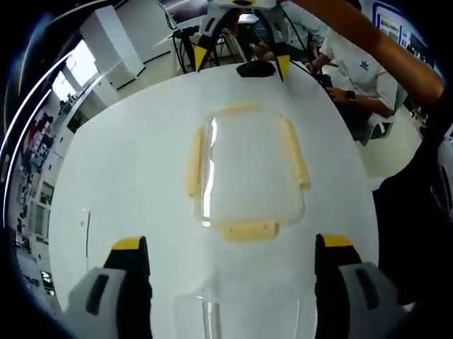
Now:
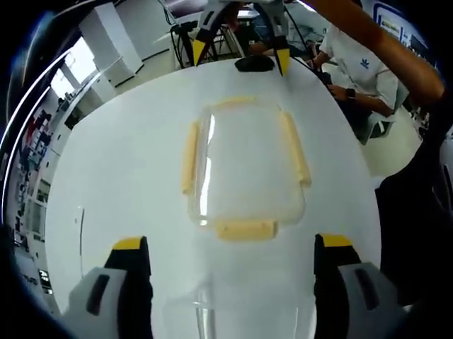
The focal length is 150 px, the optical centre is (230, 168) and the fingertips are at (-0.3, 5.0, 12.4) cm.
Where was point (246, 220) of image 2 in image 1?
[248, 221]
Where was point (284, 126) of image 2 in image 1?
[285, 132]
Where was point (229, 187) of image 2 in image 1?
[232, 190]
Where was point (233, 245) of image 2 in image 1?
[237, 245]
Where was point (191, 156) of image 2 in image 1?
[196, 161]
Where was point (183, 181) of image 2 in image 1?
[189, 185]
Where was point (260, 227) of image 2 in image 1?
[262, 228]
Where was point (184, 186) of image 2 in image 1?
[190, 190]
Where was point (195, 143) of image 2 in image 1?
[199, 149]
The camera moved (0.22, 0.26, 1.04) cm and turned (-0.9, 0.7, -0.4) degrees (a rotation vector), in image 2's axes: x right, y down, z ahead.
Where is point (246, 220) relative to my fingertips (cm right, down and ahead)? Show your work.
Same point in image 1: (248, 221)
Lens distortion: small
Corrected for the turn = (248, 221) rotated by (0.9, -0.7, 0.4) degrees = (246, 218)
Parallax in y = 218 - 220 = -2 px, too small to triangulate
Estimated depth ≈ 16.1 cm
Right of the camera ≈ 1.8 cm
Down from the camera ≈ 5.8 cm
From the fingertips = (right, down, depth) - fingertips = (1.8, 5.8, 16.1) - (-0.3, 5.0, 12.4) = (2.1, 0.8, 3.7) cm
Between the fingers? no
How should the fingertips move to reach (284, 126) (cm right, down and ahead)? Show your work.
Same point in image 1: (285, 132)
Lens distortion: small
Corrected for the turn = (285, 132) rotated by (0.9, -0.7, 0.4) degrees = (283, 130)
Parallax in y = 130 - 126 = 4 px, too small to triangulate
Estimated depth ≈ 20.3 cm
Right of the camera ≈ 7.9 cm
Down from the camera ≈ -6.2 cm
From the fingertips = (right, down, depth) - fingertips = (7.9, -6.2, 20.3) - (-0.3, 5.0, 12.4) = (8.2, -11.2, 7.9) cm
Between the fingers? no
